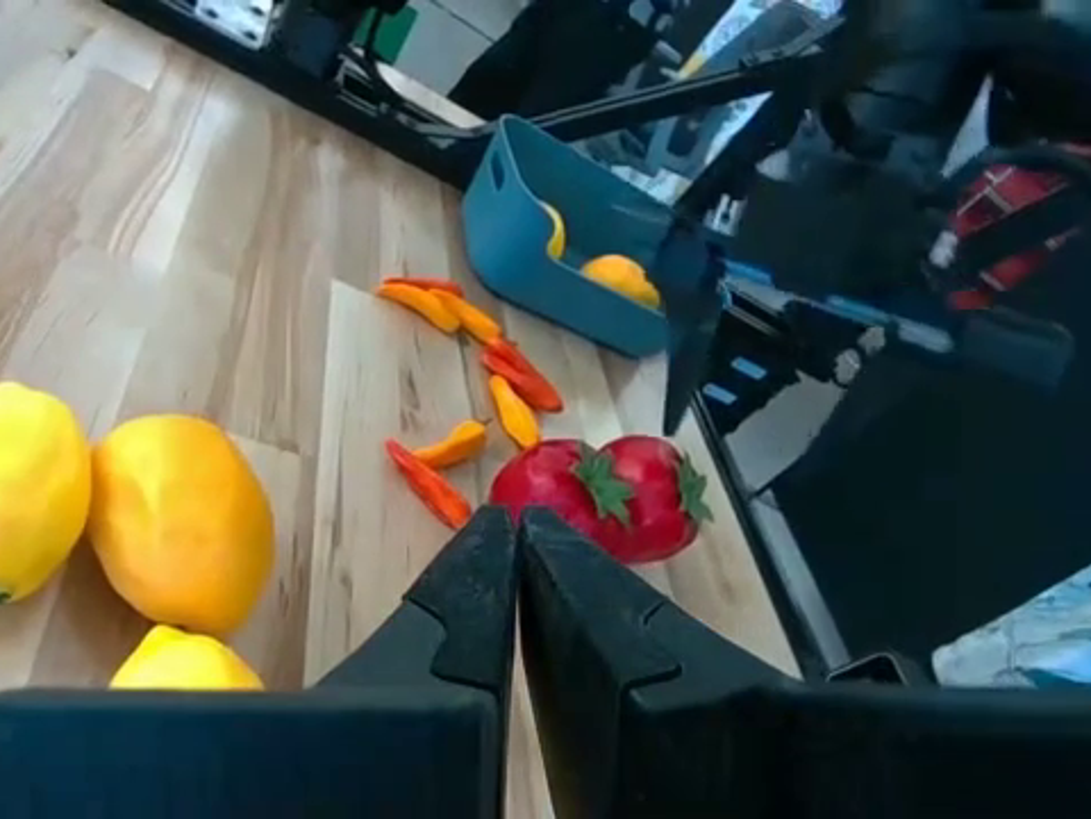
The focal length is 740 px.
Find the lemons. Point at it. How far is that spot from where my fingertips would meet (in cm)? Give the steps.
Where the fingertips would meet: at (520, 544), depth ≈ 11.0 cm
Lemons: at (182, 522), depth ≈ 22.6 cm
Ahead = object depth - fingertip depth = 22.6 - 11.0 = 11.6 cm
Right of the fingertips ≈ -9.3 cm
Down from the fingertips ≈ 1.4 cm
Straight-line distance = √(ahead² + right² + down²) = √(11.6² + (-9.3)² + 1.4²) = 14.9 cm
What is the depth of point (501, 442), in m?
0.42
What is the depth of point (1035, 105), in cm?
25.0
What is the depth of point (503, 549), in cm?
8.8
